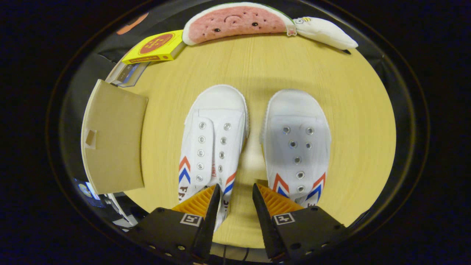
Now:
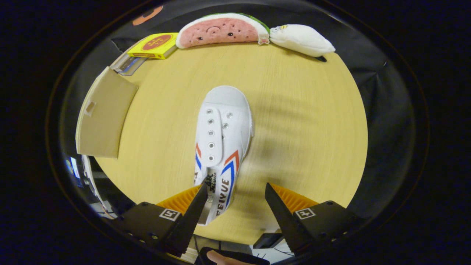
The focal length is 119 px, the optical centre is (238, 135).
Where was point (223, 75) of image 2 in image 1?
[269, 73]
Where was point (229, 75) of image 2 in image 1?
[276, 73]
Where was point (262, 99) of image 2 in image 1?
[325, 104]
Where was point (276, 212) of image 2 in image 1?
on the gripper
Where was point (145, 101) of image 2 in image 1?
[162, 116]
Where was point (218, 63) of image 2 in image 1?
[252, 58]
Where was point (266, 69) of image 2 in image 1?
[311, 65]
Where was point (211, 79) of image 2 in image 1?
[254, 79]
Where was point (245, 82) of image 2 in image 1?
[300, 83]
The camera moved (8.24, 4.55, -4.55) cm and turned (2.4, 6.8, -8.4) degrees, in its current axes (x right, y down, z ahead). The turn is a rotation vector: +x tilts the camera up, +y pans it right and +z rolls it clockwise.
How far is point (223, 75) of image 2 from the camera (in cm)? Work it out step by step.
Match in image 1: (269, 73)
Lens distortion: too large to triangulate
Estimated depth ≈ 23.4 cm
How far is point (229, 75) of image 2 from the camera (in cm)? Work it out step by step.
Match in image 1: (276, 73)
Lens distortion: too large to triangulate
Estimated depth ≈ 23.3 cm
